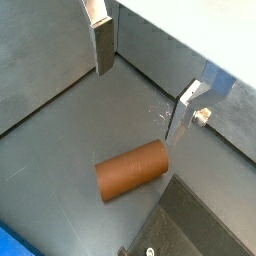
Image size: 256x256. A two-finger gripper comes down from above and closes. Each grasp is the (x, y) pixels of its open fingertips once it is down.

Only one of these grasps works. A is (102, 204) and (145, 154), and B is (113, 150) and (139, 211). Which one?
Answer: B

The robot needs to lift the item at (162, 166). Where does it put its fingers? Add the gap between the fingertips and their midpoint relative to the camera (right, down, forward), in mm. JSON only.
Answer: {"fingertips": [[127, 149], [146, 201]], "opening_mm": 69, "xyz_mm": [17, 50, 238]}

